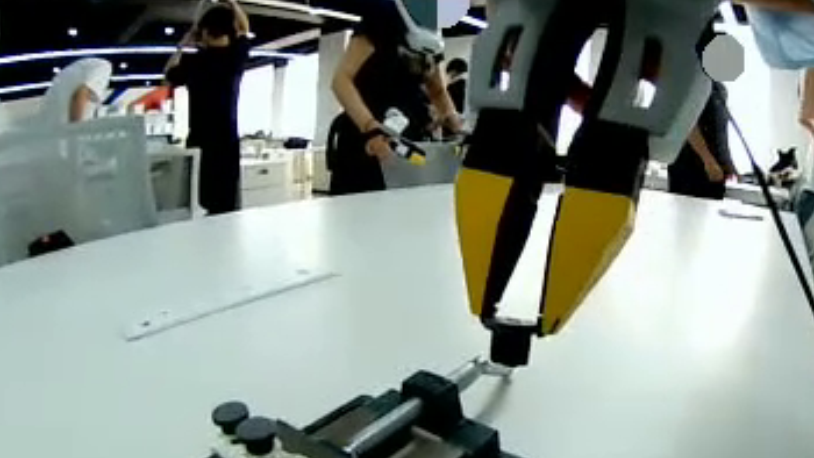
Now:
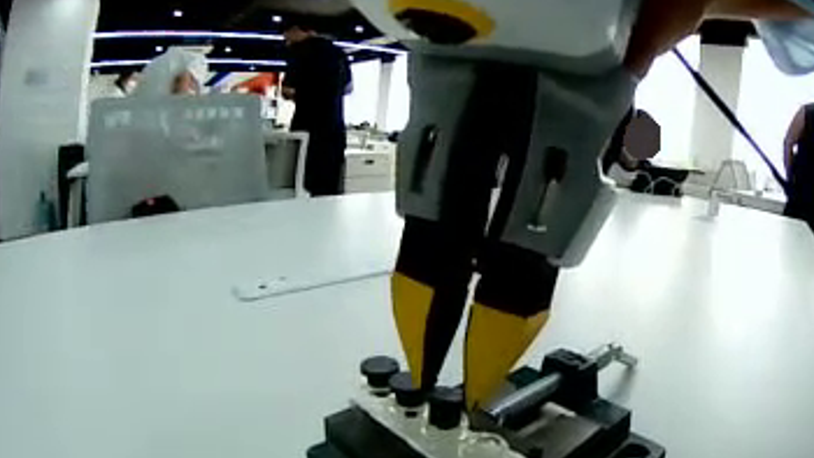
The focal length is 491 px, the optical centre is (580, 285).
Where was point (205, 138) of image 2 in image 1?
[104, 160]
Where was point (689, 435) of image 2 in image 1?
[567, 446]
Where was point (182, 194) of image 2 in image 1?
[77, 226]
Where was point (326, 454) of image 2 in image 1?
out of view
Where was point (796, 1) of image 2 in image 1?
moved
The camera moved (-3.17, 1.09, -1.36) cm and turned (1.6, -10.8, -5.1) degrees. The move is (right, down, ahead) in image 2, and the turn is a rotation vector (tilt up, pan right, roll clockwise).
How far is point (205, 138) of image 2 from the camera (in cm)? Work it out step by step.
Same point in image 1: (104, 160)
Lens distortion: too large to triangulate
Depth by eye ≈ 81.1 cm
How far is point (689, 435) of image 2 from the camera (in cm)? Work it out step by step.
Same point in image 1: (567, 446)
Lens distortion: too large to triangulate
Depth by eye ≈ 29.4 cm
